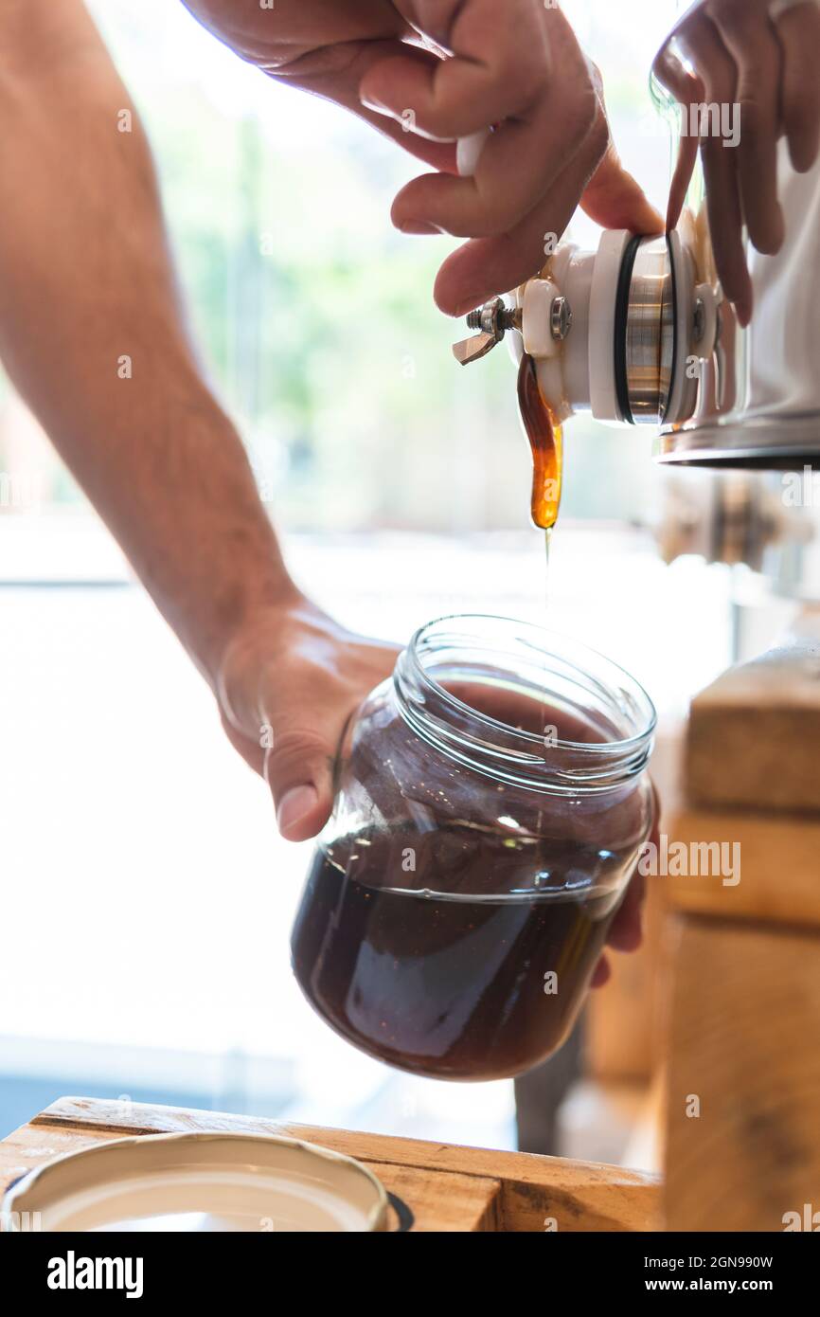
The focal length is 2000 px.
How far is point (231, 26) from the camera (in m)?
0.690
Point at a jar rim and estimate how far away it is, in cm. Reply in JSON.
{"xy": [520, 743], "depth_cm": 61.4}
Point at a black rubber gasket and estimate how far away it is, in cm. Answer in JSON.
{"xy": [623, 327], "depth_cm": 60.3}
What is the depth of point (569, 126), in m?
0.609
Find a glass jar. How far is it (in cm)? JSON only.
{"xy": [476, 850], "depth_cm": 61.3}
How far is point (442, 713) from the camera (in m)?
0.625
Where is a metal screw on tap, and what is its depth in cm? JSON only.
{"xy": [505, 321], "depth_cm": 63.0}
